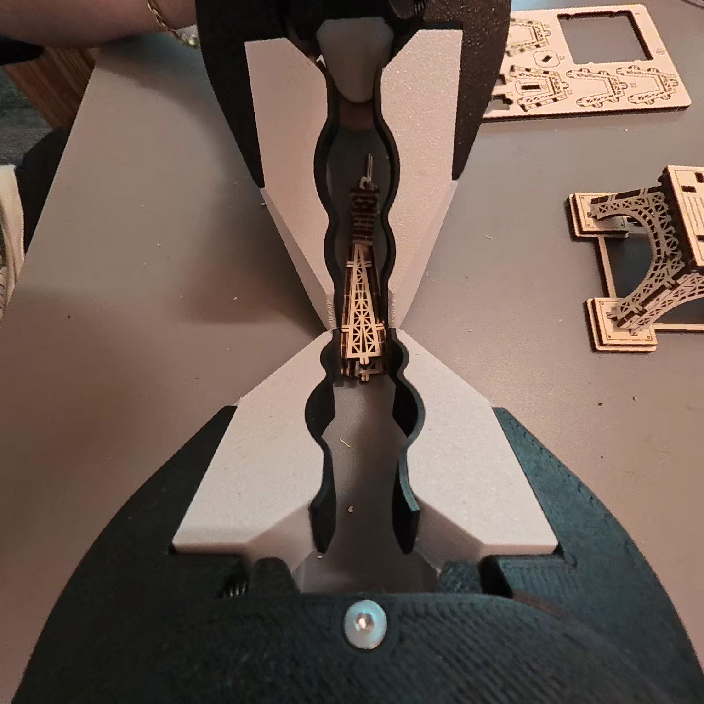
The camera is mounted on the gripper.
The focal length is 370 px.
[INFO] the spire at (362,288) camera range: 161mm
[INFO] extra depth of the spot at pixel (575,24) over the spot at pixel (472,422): 153mm
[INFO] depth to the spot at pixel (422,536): 70mm
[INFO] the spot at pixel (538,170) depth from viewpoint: 198mm
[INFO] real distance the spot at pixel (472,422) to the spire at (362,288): 89mm
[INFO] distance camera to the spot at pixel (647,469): 141mm
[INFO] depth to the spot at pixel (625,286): 170mm
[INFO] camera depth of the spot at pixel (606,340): 155mm
